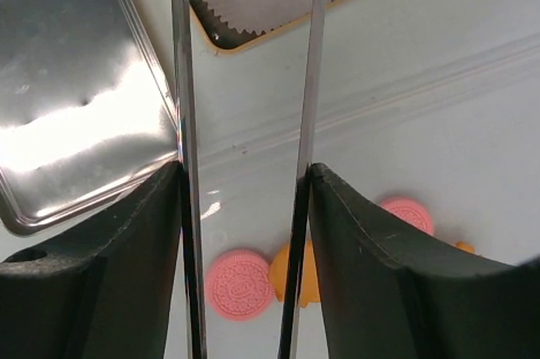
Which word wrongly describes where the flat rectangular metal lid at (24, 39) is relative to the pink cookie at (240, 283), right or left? right
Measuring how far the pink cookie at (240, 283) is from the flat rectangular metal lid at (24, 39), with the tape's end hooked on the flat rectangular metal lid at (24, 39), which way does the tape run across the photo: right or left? right
